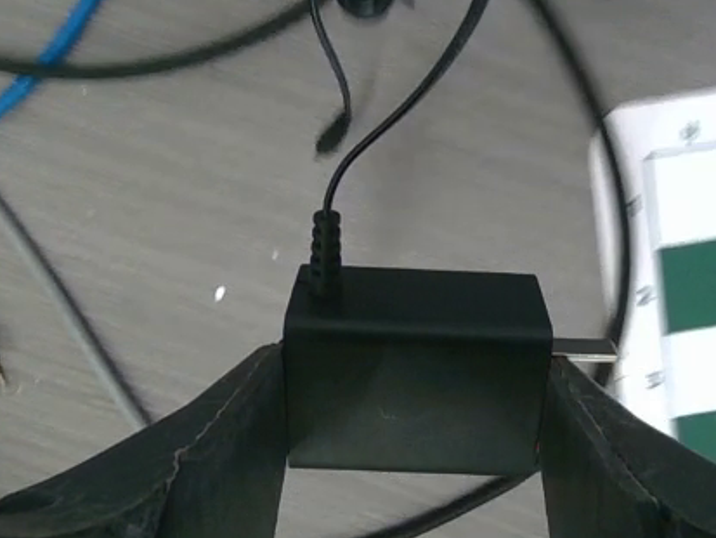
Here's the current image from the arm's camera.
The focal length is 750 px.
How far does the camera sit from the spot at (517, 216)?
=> Approximately 29.9 centimetres.
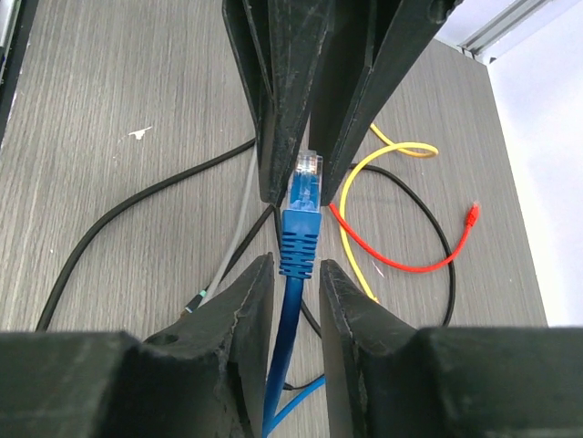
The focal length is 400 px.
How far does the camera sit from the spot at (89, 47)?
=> Approximately 37.7 centimetres.
